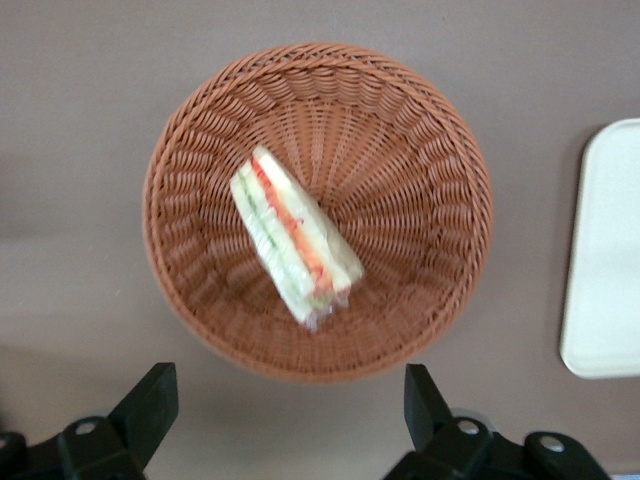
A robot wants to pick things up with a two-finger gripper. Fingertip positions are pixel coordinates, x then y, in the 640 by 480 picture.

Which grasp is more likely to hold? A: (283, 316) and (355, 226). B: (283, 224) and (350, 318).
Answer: A

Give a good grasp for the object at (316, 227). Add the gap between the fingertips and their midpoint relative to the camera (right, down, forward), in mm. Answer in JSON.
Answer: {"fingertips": [[270, 286], [341, 228]], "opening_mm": 71, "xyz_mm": [-13, 10, 289]}

